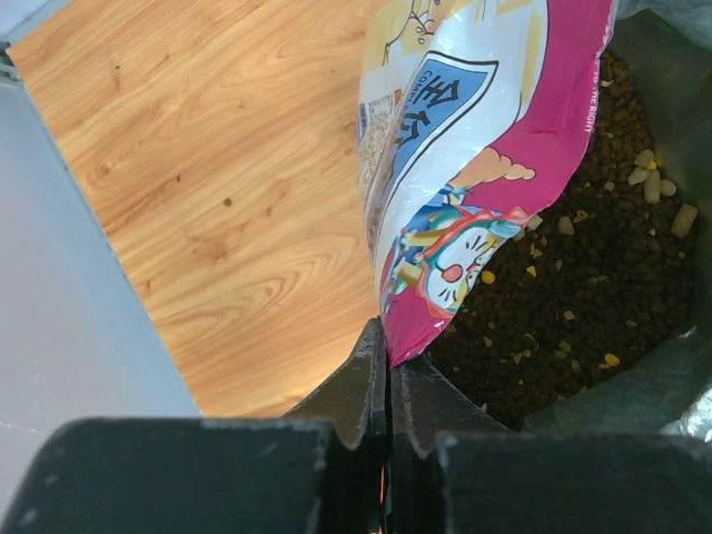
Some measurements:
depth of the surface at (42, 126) 54.6 cm
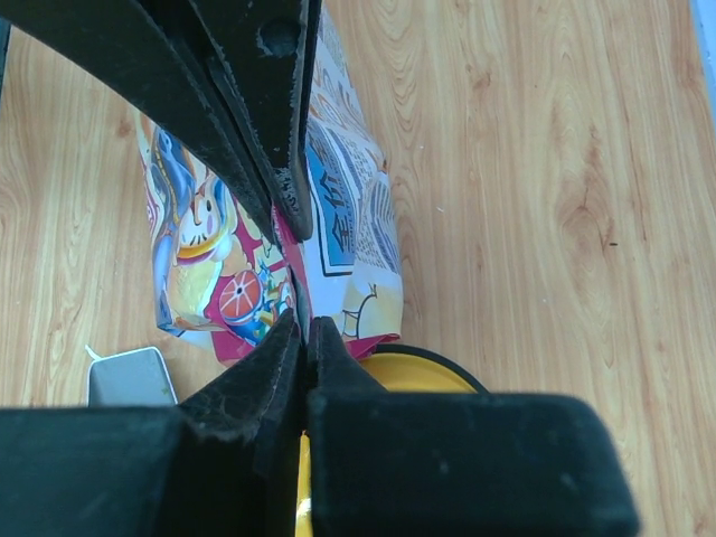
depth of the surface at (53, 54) 43.7 cm
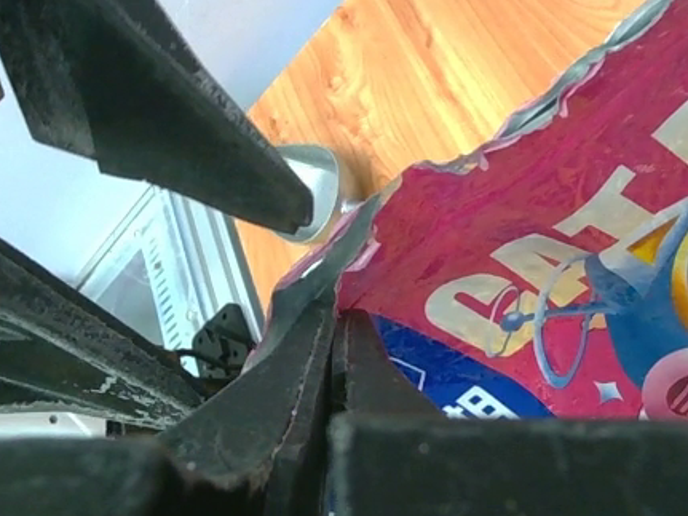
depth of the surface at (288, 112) 64.6 cm
